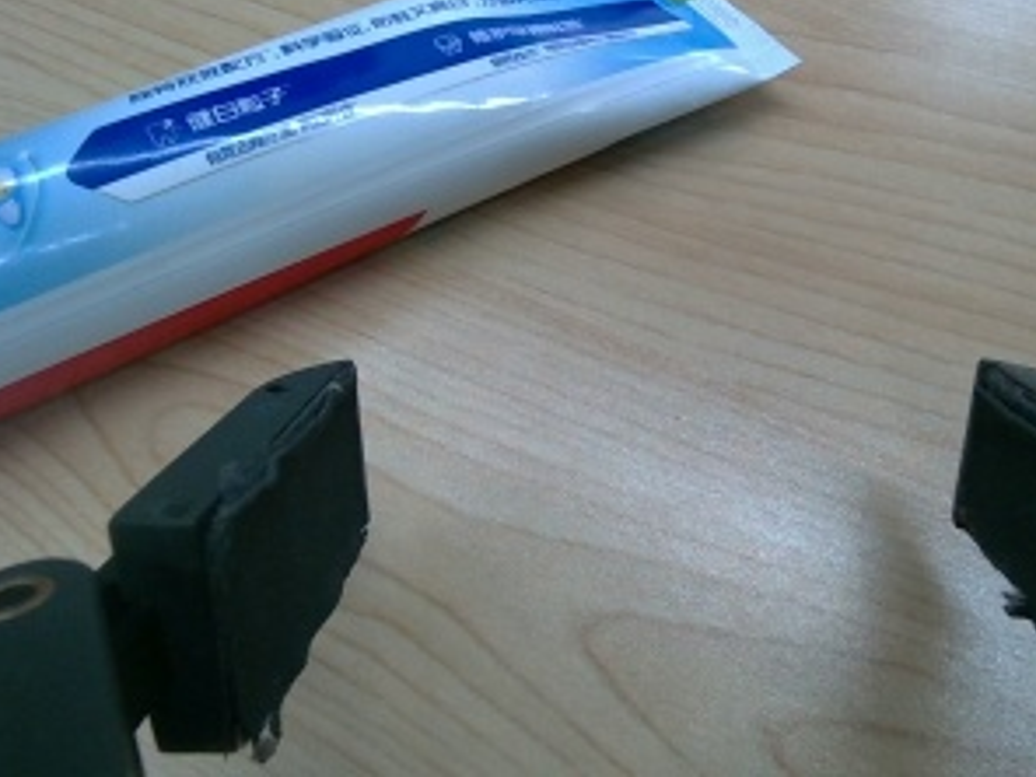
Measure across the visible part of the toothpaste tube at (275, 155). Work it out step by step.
Actual span ≈ 3.7 cm
Edge pixels: (233, 56), (324, 268)
Span in the image = √((324 - 233)² + (268 - 56)²) = 231 px
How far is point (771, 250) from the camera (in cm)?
13.8
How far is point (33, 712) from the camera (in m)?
0.050
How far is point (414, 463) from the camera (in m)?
0.123
